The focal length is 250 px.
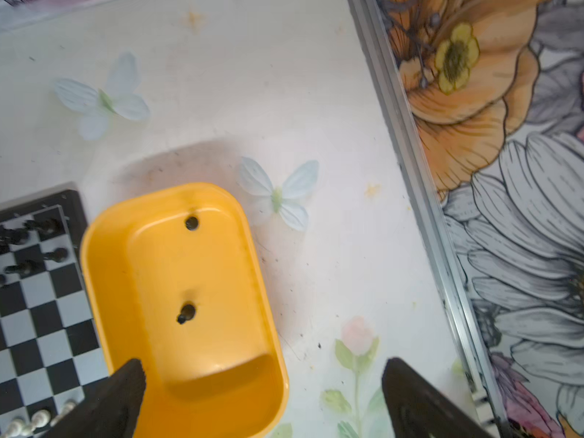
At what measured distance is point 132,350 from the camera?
9.56 inches

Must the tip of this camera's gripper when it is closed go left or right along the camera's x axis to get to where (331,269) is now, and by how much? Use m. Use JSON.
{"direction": "right", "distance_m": 0.061}

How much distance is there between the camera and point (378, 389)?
1.048 feet

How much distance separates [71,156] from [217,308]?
252mm

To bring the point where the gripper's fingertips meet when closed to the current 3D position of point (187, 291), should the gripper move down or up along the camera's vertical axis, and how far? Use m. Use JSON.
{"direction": "down", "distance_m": 0.029}

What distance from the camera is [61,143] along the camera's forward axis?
274 millimetres

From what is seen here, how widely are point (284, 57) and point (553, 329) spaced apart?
0.434 metres

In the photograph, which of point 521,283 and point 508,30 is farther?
point 521,283

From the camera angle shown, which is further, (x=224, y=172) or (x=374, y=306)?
(x=374, y=306)

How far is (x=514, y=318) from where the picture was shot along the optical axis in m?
0.345

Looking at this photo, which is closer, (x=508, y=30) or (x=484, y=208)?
(x=508, y=30)

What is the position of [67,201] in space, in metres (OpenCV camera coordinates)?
(-0.261, -0.019, 0.257)

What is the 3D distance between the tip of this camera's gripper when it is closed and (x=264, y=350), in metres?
0.227

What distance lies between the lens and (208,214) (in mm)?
294

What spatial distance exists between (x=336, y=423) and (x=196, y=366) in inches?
7.43

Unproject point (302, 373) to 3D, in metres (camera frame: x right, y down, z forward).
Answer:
(0.011, 0.182, 0.305)

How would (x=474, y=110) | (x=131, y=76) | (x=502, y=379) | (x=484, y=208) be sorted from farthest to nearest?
(x=502, y=379) > (x=484, y=208) > (x=474, y=110) > (x=131, y=76)

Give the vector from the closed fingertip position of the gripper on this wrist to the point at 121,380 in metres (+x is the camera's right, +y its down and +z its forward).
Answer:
(-0.043, -0.006, -0.019)

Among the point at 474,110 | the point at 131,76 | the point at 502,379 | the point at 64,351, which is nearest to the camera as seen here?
the point at 64,351

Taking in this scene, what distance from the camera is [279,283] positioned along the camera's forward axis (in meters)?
0.308

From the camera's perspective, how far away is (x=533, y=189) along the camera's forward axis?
285 mm

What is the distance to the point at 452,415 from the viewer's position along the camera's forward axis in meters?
0.066

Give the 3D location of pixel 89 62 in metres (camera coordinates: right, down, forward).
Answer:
(-0.253, -0.183, 0.288)

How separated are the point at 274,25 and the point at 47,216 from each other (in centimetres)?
35.5

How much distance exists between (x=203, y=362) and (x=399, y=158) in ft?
1.150

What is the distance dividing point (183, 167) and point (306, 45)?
22.1 cm

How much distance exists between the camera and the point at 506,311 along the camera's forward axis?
1.159 feet
